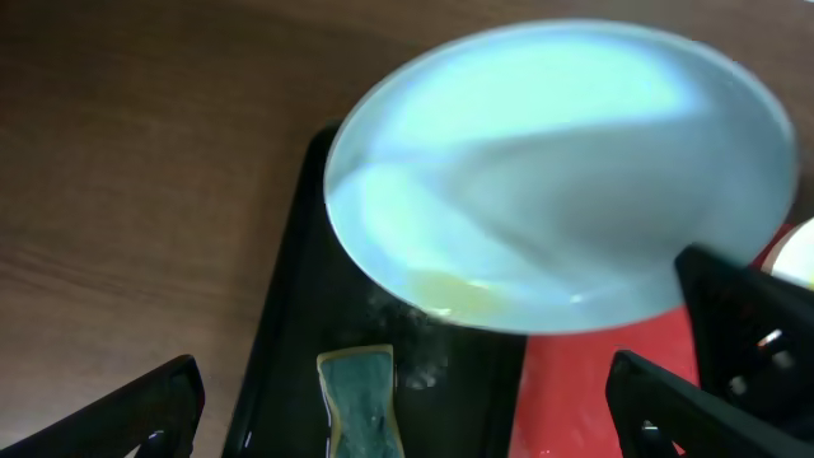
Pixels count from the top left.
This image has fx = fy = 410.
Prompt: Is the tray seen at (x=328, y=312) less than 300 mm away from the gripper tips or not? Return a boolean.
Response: True

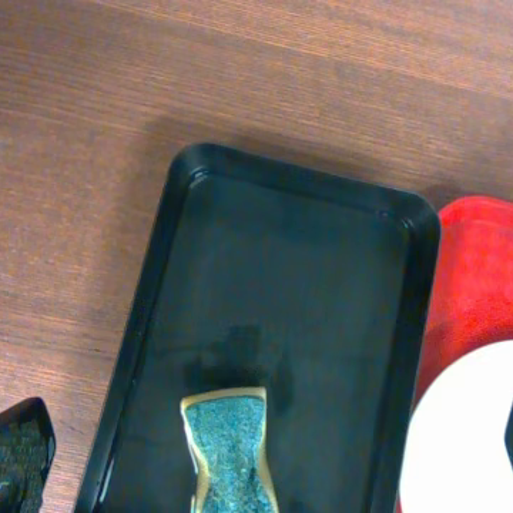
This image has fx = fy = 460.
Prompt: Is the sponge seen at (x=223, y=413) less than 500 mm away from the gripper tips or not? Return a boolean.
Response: True

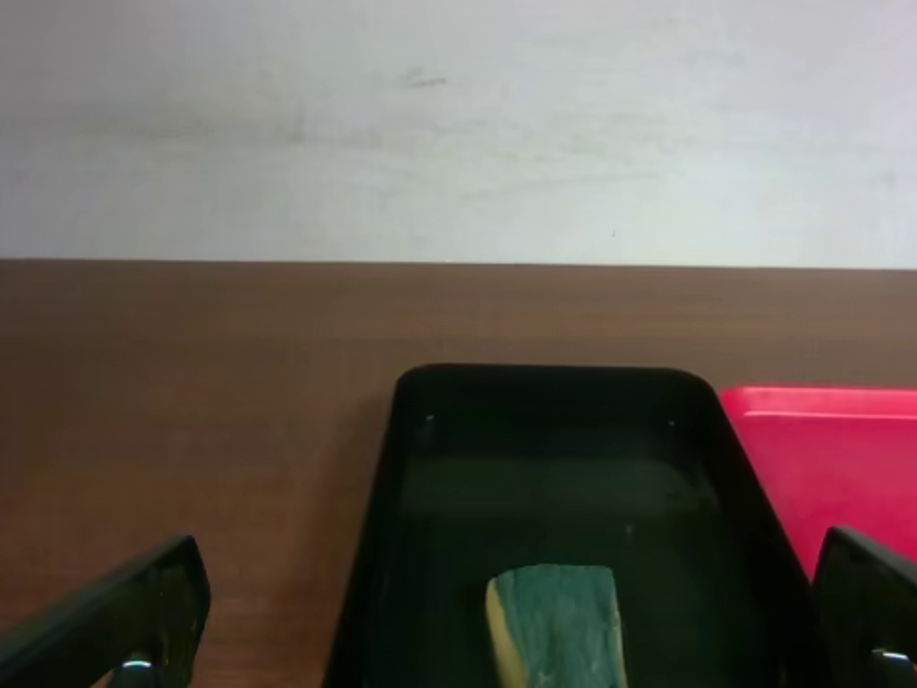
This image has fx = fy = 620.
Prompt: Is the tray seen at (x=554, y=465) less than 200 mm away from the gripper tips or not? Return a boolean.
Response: False

